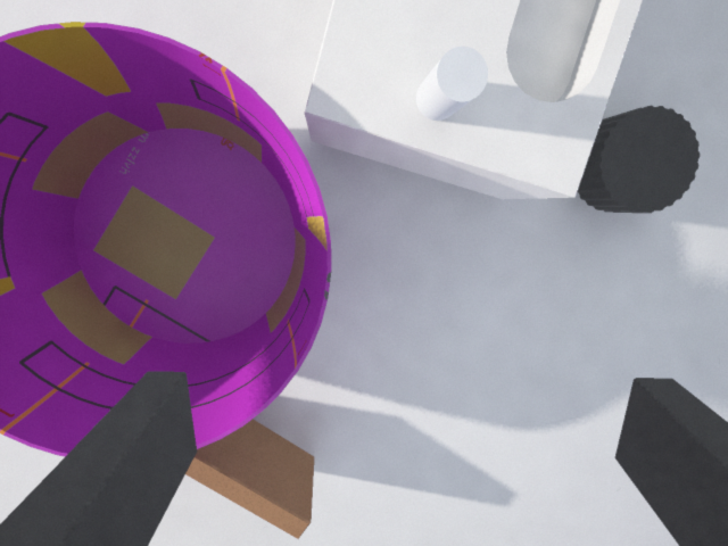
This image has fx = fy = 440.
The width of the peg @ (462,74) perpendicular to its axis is 15 millimetres.
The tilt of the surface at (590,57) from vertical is 0 degrees.
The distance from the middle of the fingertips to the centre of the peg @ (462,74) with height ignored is 91 millimetres.
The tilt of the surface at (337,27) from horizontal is 0 degrees.
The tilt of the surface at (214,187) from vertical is 90 degrees.
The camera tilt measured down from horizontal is 80 degrees.
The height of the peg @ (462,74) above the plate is 30 millimetres.
